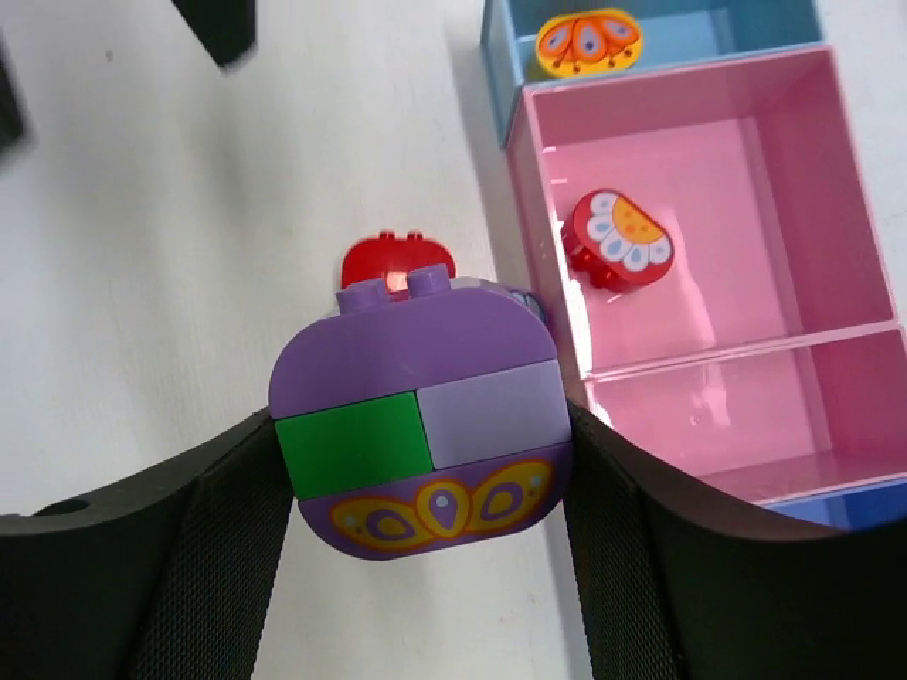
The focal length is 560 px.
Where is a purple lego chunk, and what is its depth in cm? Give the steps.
Position in the image: (445, 336)
Edges: (278, 360), (522, 307)
Apparent size = √((522 - 278)² + (360 - 307)²) = 250 px
Actual size ≈ 5.3 cm
Depth = focal length · actual size / apparent size = 560 · 5.3 / 250 = 11.9 cm
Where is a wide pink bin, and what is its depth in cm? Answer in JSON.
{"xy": [731, 152], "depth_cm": 35.2}
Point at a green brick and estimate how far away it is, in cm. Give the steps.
Position in the image: (363, 445)
Edges: (286, 461), (423, 431)
Apparent size = √((423 - 286)² + (461 - 431)²) = 140 px
Actual size ≈ 3.1 cm
Depth = focal length · actual size / apparent size = 560 · 3.1 / 140 = 12.4 cm
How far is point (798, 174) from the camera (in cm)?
32.5
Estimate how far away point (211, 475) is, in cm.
9.3
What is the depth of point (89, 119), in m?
0.343
